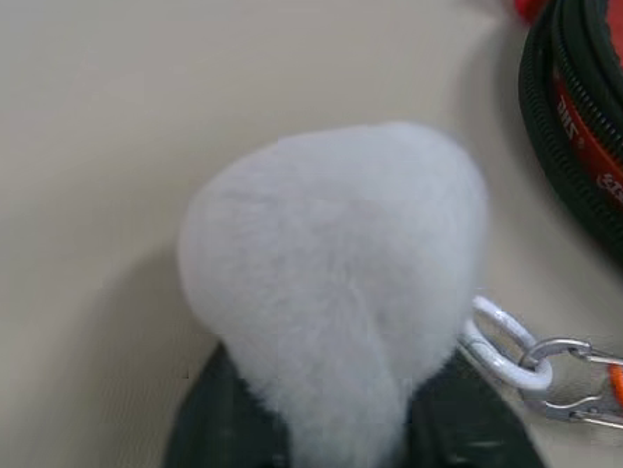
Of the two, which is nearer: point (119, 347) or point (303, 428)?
point (303, 428)

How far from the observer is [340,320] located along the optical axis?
0.063 metres

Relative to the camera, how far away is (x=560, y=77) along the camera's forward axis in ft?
0.432

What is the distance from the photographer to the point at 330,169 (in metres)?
0.071

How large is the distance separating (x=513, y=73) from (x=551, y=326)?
0.080 m

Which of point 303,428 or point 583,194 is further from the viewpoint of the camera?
point 583,194

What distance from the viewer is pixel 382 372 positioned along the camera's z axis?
2.47 inches

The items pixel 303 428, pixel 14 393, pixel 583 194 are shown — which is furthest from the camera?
pixel 583 194

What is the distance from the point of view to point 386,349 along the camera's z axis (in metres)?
0.064

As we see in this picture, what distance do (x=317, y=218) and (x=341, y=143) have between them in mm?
15

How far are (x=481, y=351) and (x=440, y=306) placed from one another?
0.078 ft

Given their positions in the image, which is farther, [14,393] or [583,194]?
[583,194]

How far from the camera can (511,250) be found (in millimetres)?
119

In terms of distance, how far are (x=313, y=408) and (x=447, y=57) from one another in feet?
0.408

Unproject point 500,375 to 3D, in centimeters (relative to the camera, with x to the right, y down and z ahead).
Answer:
(3.0, 2.3, 8.8)

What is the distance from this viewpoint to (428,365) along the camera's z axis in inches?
2.61

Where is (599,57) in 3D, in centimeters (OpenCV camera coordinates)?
(6.3, -3.8, 12.4)

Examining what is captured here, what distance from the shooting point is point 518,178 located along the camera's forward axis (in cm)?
13.3

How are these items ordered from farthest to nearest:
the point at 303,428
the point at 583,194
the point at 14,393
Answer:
the point at 583,194, the point at 14,393, the point at 303,428

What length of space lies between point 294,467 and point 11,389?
0.057 meters

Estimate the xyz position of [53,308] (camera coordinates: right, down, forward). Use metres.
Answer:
(-0.048, 0.014, 0.098)

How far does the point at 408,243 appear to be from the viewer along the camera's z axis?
0.066 meters

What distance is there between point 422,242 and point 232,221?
23mm
